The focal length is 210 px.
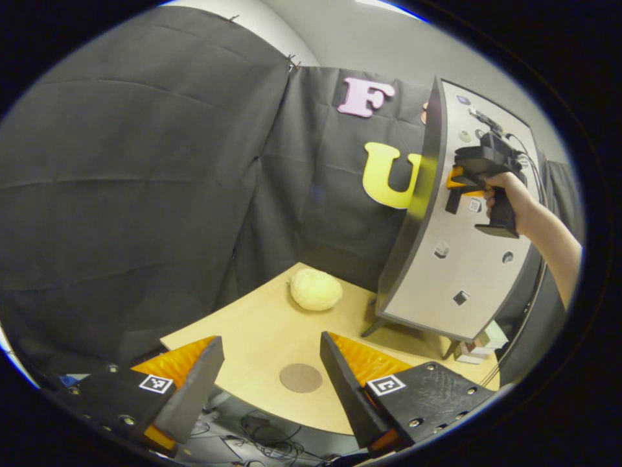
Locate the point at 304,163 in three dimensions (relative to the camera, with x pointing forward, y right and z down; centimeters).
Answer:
(96.1, -2.3, -38.6)

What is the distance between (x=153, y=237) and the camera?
1.990ft

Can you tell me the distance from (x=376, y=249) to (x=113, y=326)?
1.232 metres

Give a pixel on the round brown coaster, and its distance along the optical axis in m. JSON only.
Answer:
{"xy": [300, 378], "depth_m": 0.358}

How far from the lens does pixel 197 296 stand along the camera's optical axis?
88.9 cm

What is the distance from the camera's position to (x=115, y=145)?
13.91 inches

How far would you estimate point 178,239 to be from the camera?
71.0 cm

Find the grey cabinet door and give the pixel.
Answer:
(455,272)

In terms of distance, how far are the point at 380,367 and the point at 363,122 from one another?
1073 millimetres

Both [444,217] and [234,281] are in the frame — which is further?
[234,281]

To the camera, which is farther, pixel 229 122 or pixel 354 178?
pixel 354 178

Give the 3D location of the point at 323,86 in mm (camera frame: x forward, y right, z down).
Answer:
(874, 122, -918)

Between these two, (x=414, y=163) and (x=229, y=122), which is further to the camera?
(x=414, y=163)

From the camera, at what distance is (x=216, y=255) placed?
92.9cm

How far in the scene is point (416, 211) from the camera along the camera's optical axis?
55.0cm

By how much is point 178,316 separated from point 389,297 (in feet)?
3.163

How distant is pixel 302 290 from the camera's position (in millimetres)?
653

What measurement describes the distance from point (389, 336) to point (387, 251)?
43.4 centimetres

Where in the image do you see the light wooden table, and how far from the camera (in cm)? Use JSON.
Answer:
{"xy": [249, 331], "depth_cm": 46.5}

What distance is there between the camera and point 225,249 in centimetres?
96.9
